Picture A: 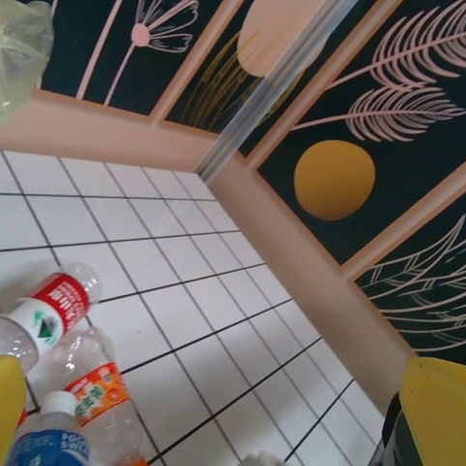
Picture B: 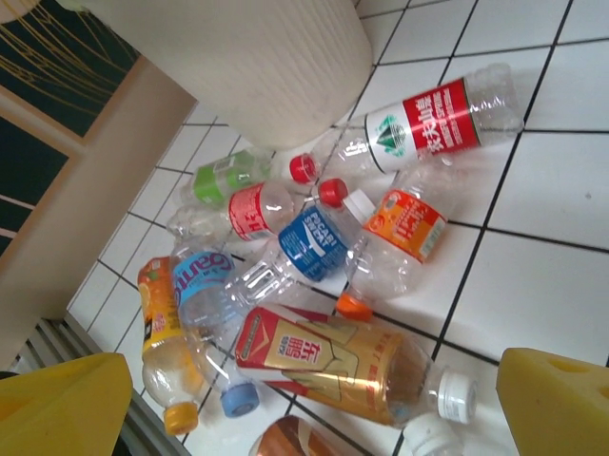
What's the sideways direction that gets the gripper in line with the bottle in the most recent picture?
right
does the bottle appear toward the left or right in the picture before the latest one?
left
